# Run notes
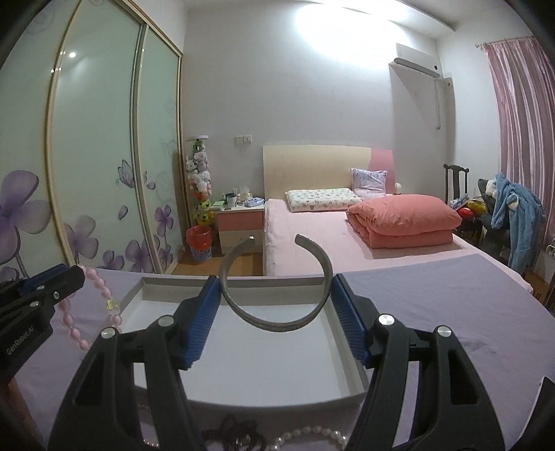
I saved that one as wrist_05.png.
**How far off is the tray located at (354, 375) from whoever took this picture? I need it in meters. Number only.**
0.17

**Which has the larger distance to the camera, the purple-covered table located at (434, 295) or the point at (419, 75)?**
point at (419, 75)

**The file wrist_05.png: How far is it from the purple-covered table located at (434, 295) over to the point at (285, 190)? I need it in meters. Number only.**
1.94

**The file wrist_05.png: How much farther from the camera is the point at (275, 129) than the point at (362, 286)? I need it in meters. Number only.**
1.69

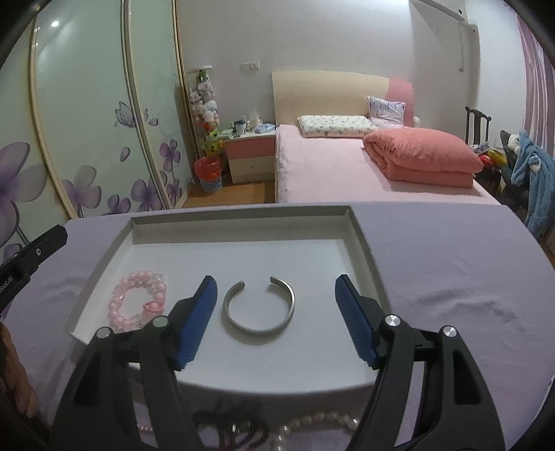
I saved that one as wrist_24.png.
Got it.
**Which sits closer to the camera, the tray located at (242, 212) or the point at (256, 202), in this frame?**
tray located at (242, 212)

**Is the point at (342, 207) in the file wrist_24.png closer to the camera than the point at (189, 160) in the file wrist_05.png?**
yes

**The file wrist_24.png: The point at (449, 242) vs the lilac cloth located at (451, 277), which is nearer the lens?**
lilac cloth located at (451, 277)

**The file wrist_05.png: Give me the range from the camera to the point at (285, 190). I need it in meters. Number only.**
2.17

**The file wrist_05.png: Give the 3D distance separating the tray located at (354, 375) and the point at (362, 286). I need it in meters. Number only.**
0.20

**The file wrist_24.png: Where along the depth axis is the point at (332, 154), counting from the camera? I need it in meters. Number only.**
1.28

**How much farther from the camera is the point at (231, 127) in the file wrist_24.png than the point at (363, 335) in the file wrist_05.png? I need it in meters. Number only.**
1.88

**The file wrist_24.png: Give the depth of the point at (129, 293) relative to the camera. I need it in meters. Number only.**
0.21

